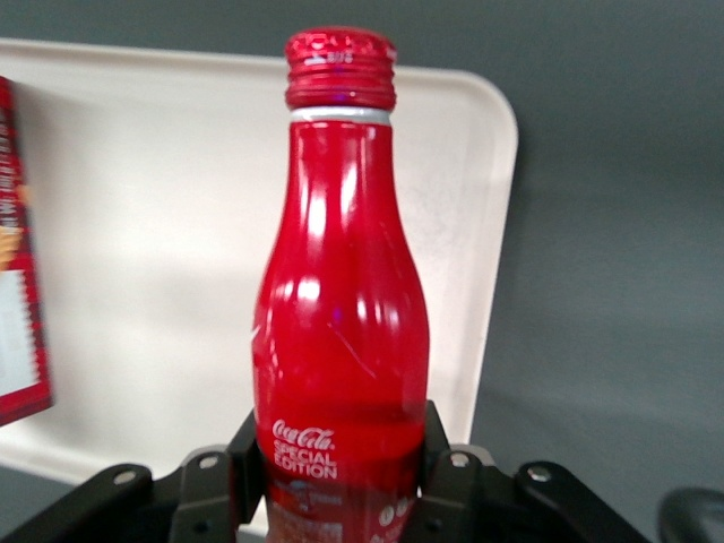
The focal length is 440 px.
Tell me the distance from the camera to the spot at (164, 160). Measure in centimeters. Answer: Roughly 27.2 centimeters.
Is the bottle at pixel (339, 318) less than 20 centimeters out from the lens? Reply YES or NO. Answer: YES.
Quick one: depth of the tray at pixel (148, 250)? Measure in centimeters. Answer: Roughly 27.6 centimeters.
Are the camera and the spot at (417, 483) separated by more than 20 centimeters? Reply YES or NO. Answer: NO.
What is the true 3D distance from the tray at pixel (148, 250) to the spot at (96, 339)? Measure in centimeters. Answer: Roughly 7.1 centimeters.
what is distance of the spot at (344, 343) to the camera
Measure in centimeters. Answer: Roughly 10.4 centimeters.
